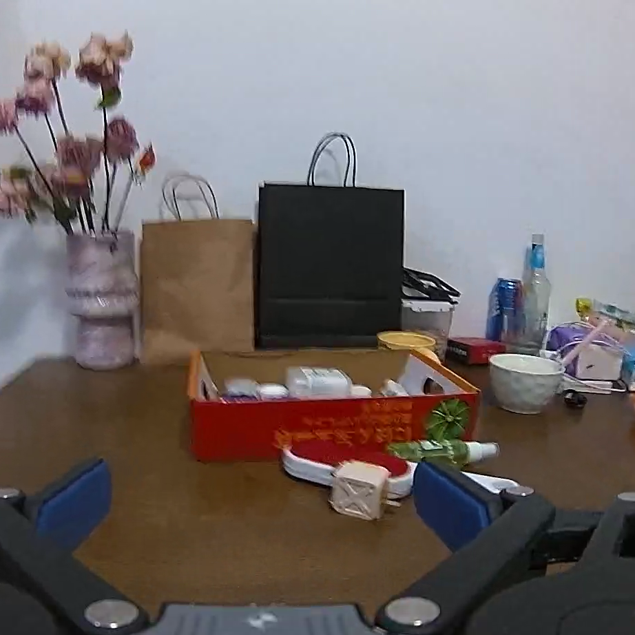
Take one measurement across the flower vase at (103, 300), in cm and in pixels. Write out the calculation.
Physical size ≈ 12.7 cm
Edges: (68, 303), (138, 298)
Apparent size = √((138 - 68)² + (303 - 298)²) = 70 px
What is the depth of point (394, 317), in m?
0.906
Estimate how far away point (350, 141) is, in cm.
95.0
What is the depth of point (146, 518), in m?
0.428
